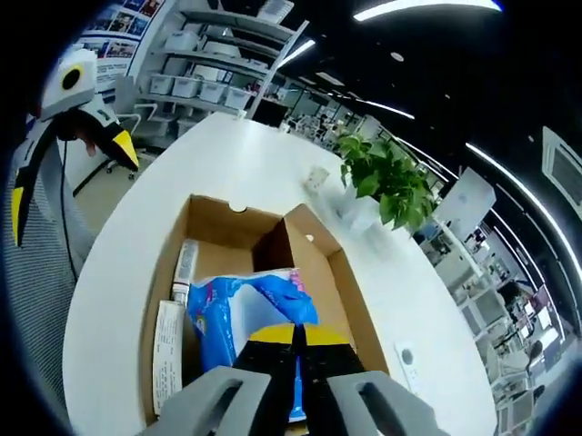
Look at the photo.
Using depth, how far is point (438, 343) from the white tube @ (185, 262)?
Approximately 64.4cm
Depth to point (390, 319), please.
Approximately 37.8cm
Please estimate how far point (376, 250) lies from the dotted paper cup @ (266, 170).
This photo doesn't show any dotted paper cup.
